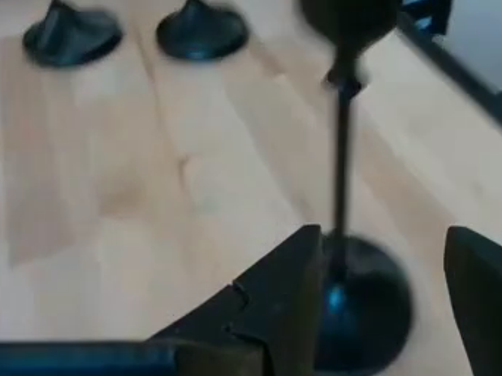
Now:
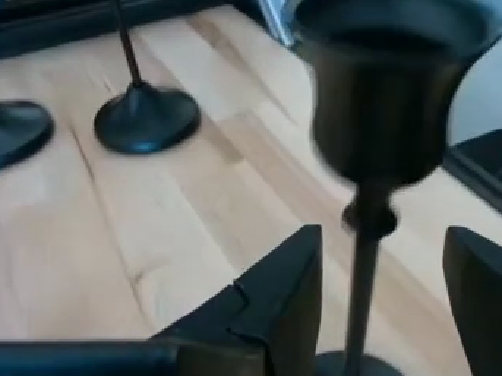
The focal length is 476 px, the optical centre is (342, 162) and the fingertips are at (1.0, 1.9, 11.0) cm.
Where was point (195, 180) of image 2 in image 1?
[239, 87]
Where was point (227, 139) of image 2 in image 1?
[271, 55]
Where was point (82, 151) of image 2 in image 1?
[145, 55]
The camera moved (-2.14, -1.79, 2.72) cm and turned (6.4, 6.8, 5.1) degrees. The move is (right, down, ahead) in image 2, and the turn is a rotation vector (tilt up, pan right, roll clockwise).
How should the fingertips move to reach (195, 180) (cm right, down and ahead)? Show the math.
Same point in image 1: (239, 87)
Lens distortion: small
Without the rotation = (239, 87) rotated by (-6.4, -6.8, -5.1) degrees = (175, 151)
Parallax in y = 151 - 180 = -29 px
Pixels from centre = 151 - 162 = -11 px
Depth = (focal length × move down - pixels from centre × move ahead) / parallax = (476 × (-1.79) - (-11) × 2.72) / (-29) = (-852.04 - (-29.92)) / (-29) = -822.12 / (-29) = 28.3 cm
Right of the camera = (x - centre x) × depth / focal length = (195 - 342) × 28.3 / 476 = -8.7 cm
Down from the camera = (y - centre y) × depth / focal length = (180 - 162) × 28.3 / 476 = 1.1 cm
Offset = (right, down, depth) - fingertips = (-8.7, 1.1, 28.3) - (1.0, 1.9, 11.0) = (-9.7, -0.8, 17.3) cm
Would the fingertips close on that exact spot? no
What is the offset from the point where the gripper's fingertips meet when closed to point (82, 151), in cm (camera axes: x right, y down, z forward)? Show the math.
Same point in image 1: (145, 55)
Lens distortion: small
Without the rotation = (145, 55) rotated by (-6.4, -6.8, -5.1) degrees = (72, 126)
Parallax in y = 126 - 151 = -25 px
Pixels from centre = 126 - 162 = -36 px
Depth = (focal length × move down - pixels from centre × move ahead) / parallax = (476 × (-1.79) - (-36) × 2.72) / (-25) = (-852.04 - (-97.92)) / (-25) = -754.12 / (-25) = 30.2 cm
Right of the camera = (x - centre x) × depth / focal length = (82 - 342) × 30.2 / 476 = -16.5 cm
Down from the camera = (y - centre y) × depth / focal length = (151 - 162) × 30.2 / 476 = -0.7 cm
Offset = (right, down, depth) - fingertips = (-16.5, -0.7, 30.2) - (1.0, 1.9, 11.0) = (-17.5, -2.6, 19.2) cm
Would the fingertips close on that exact spot? no
